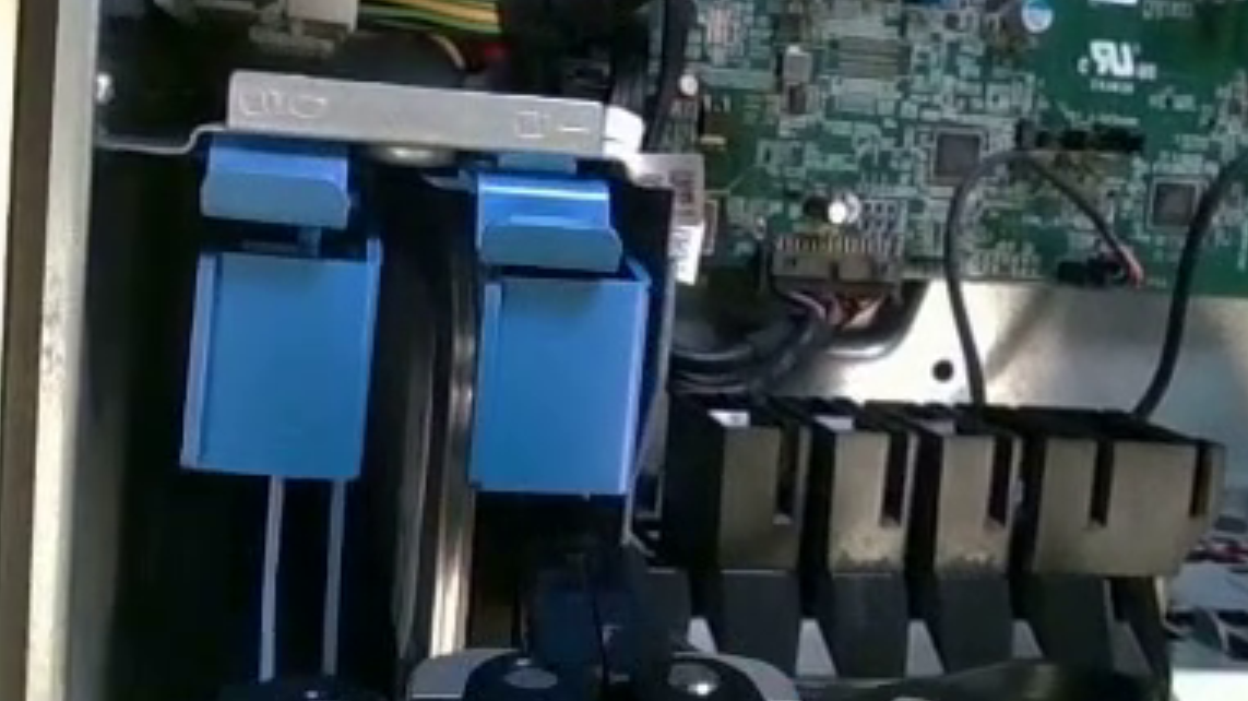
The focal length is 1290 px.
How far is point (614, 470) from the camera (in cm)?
15.9
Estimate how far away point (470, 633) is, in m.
0.17
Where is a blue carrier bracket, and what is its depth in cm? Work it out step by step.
Location: (283, 309)
Endpoints: (271, 478), (297, 144)
Apparent size = √((297 - 271)² + (478 - 144)²) = 335 px
Actual size ≈ 4.0 cm
Distance = focal length · actual size / apparent size = 1290 · 4.0 / 335 = 15.4 cm
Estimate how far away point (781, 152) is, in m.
0.30
